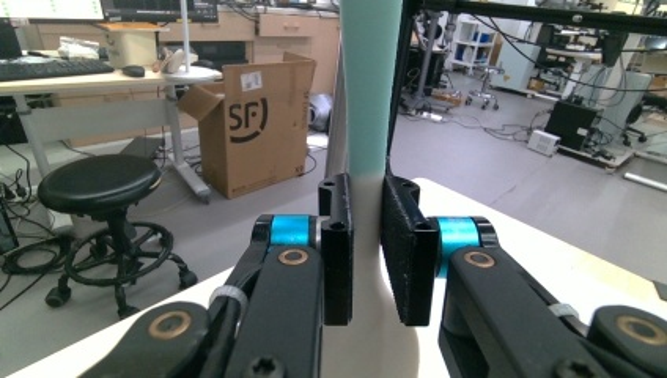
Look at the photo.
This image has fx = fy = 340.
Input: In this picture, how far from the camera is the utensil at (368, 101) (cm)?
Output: Estimated at 9.0 cm.
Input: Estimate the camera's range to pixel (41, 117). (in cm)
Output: 147.9 cm or so.
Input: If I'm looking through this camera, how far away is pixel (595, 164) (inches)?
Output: Estimated at 107.1 in.
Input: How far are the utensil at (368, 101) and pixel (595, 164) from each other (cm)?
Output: I get 336.6 cm.
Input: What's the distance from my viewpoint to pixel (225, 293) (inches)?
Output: Maybe 2.5 in.
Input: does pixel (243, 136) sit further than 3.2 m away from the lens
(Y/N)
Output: N
